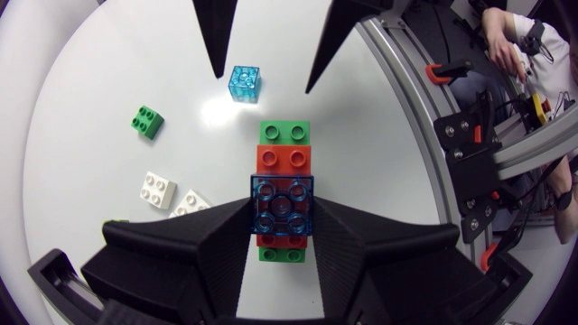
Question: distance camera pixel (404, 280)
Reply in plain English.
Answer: The depth at pixel (404, 280) is 1.2in.

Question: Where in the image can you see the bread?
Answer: This photo doesn't show any bread.

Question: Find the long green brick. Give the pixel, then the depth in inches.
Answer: (284, 134), 5.0in

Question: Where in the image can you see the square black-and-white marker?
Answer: No square black-and-white marker in view, so I can't say.

